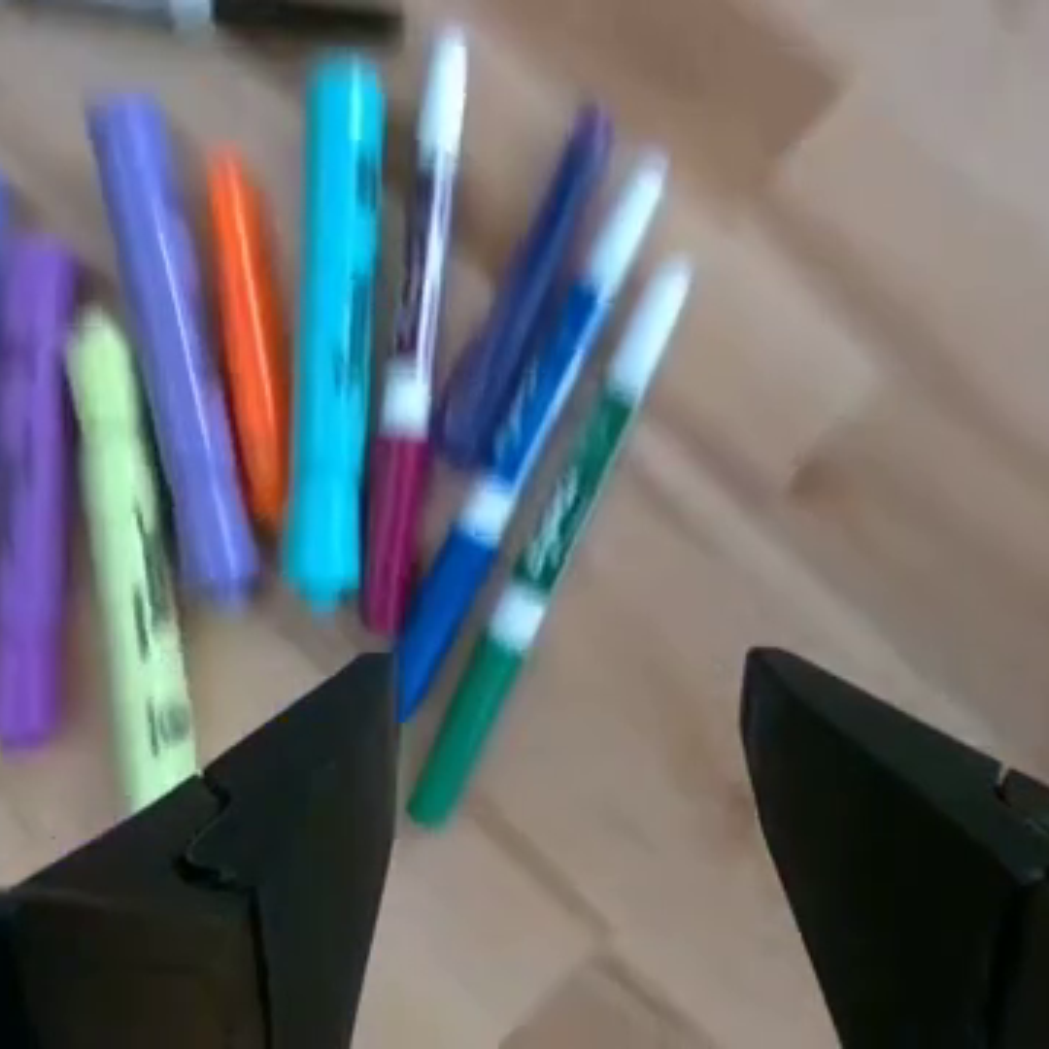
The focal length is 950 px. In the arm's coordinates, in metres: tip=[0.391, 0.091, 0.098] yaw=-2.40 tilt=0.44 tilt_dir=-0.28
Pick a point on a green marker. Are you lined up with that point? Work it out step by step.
Green marker: at (543, 563)
Spot straight below the gripper: (651, 613)
Offset right in the picture ≈ -0.023 m
Offset up in the picture ≈ 0.012 m
Picture right, in the arm's axes = (cos(yaw), sin(yaw)) = (cos(-2.40), sin(-2.40)) = (-0.737, -0.675)
Picture up, in the arm's axes = (-sin(yaw), cos(yaw)) = (0.675, -0.737)
Move = offset right × picture right + offset up × picture up = -0.023 × (-0.737, -0.675) + 0.012 × (0.675, -0.737) = (0.025, 0.007) m
Goal = tip + move = (0.391, 0.091) + (0.025, 0.007) = (0.416, 0.098) m
Length of the move = √(0.025² + 0.007²) = 0.026 m
Lined up (within 0.02 m)? 0.026 ≥ 0.02, so no
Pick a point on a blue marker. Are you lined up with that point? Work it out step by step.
Blue marker: at (464, 558)
Spot straight below the gripper: (651, 613)
Offset right in the picture ≈ -0.041 m
Offset up in the picture ≈ 0.013 m
Picture right, in the arm's axes = (cos(yaw), sin(yaw)) = (cos(-2.40), sin(-2.40)) = (-0.737, -0.675)
Picture up, in the arm's axes = (-sin(yaw), cos(yaw)) = (0.675, -0.737)
Move = offset right × picture right + offset up × picture up = -0.041 × (-0.737, -0.675) + 0.013 × (0.675, -0.737) = (0.039, 0.018) m
Goal = tip + move = (0.391, 0.091) + (0.039, 0.018) = (0.430, 0.109) m
Length of the move = √(0.039² + 0.018²) = 0.043 m
Lined up (within 0.02 m)? 0.043 ≥ 0.02, so no
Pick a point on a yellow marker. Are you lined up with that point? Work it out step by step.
Yellow marker: at (155, 727)
Spot straight below the gripper: (651, 613)
Offset right in the picture ≈ -0.111 m
Offset up in the picture ≈ -0.026 m
Picture right, in the arm's axes = (cos(yaw), sin(yaw)) = (cos(-2.40), sin(-2.40)) = (-0.737, -0.675)
Picture up, in the arm's axes = (-sin(yaw), cos(yaw)) = (0.675, -0.737)
Move = offset right × picture right + offset up × picture up = -0.111 × (-0.737, -0.675) + (-0.026) × (0.675, -0.737) = (0.064, 0.094) m
Goal = tip + move = (0.391, 0.091) + (0.064, 0.094) = (0.455, 0.185) m
Length of the move = √(0.064² + 0.094²) = 0.114 m
Lined up (within 0.02 m)? 0.114 ≥ 0.02, so no
